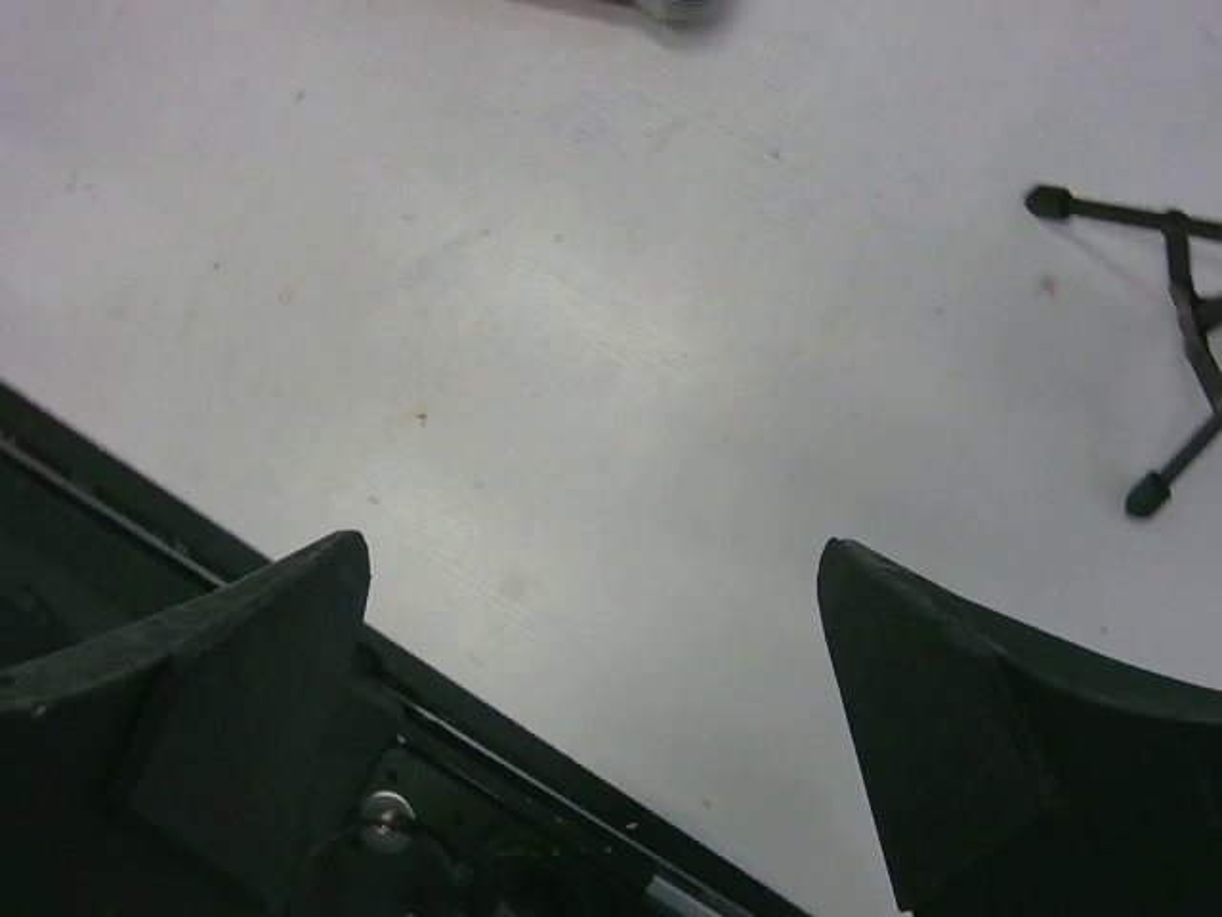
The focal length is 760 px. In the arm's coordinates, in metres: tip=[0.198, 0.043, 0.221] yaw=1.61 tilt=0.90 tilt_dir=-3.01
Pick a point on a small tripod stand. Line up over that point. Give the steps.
Small tripod stand: at (1198, 314)
Where the gripper would land: (653, 507)
Offset right in the picture ≈ 0.246 m
Offset up in the picture ≈ 0.088 m
Picture right, in the arm's axes = (cos(yaw), sin(yaw)) = (cos(1.61), sin(1.61)) = (-0.039, 0.999)
Picture up, in the arm's axes = (-sin(yaw), cos(yaw)) = (-0.999, -0.039)
Move = offset right · picture right + offset up · picture up = 0.246 · (-0.039, 0.999) + 0.088 · (-0.999, -0.039) = (-0.098, 0.242) m
New position = tip + move = (0.198, 0.043) + (-0.098, 0.242) = (0.100, 0.285) m
Distance to move = √((-0.098)² + 0.242²) = 0.261 m
Already lined up (within 0.02 m)? 0.261 ≥ 0.02, so no
